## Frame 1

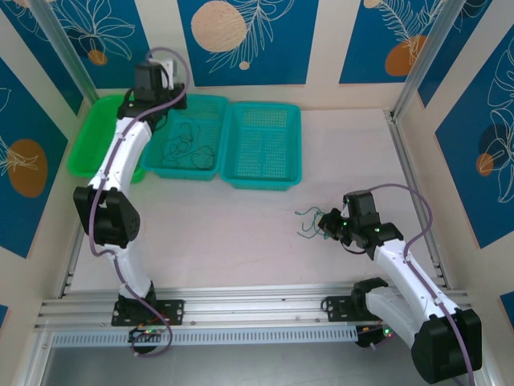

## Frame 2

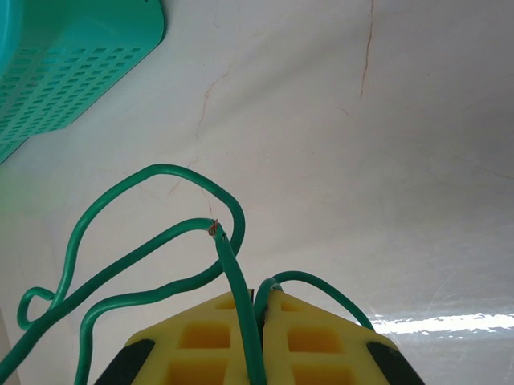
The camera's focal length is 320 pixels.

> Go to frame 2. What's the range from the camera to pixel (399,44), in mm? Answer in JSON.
{"answer_mm": 135}
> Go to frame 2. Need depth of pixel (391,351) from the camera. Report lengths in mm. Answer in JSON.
{"answer_mm": 60}
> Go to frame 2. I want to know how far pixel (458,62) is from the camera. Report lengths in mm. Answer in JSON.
{"answer_mm": 123}
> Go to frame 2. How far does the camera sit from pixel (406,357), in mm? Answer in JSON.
{"answer_mm": 152}
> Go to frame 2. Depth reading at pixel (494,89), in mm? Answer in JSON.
{"answer_mm": 118}
